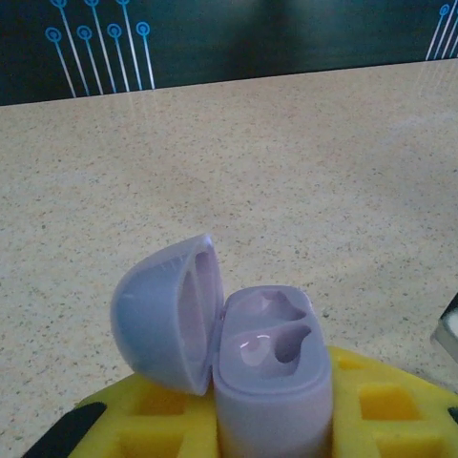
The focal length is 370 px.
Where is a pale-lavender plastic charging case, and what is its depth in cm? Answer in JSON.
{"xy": [178, 334], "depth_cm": 5.7}
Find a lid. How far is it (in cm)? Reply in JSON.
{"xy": [168, 301], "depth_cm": 5.9}
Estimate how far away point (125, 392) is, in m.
0.066
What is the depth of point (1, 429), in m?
0.256
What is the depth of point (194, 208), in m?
0.405
